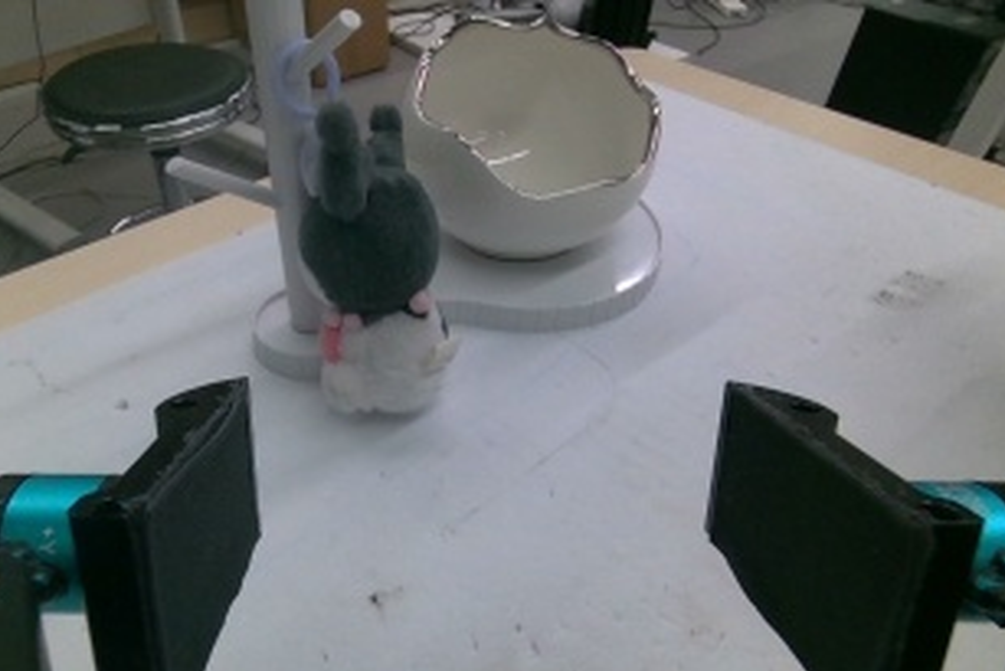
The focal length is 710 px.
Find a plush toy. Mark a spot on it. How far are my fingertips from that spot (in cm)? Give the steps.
Where the fingertips would meet: pixel (476, 440), depth ≈ 11.4 cm
Plush toy: pixel (371, 227), depth ≈ 26.7 cm
Forward = object depth - fingertip depth = 26.7 - 11.4 = 15.3 cm
Right of the fingertips ≈ -2.6 cm
Down from the fingertips ≈ -7.0 cm
Straight-line distance = √(forward² + right² + down²) = √(15.3² + (-2.6)² + (-7.0)²) = 17.0 cm
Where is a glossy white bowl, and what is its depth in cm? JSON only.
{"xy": [535, 112], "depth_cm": 41.3}
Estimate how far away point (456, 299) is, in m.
0.361
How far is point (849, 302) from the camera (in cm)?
38.7
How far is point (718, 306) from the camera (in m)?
0.384
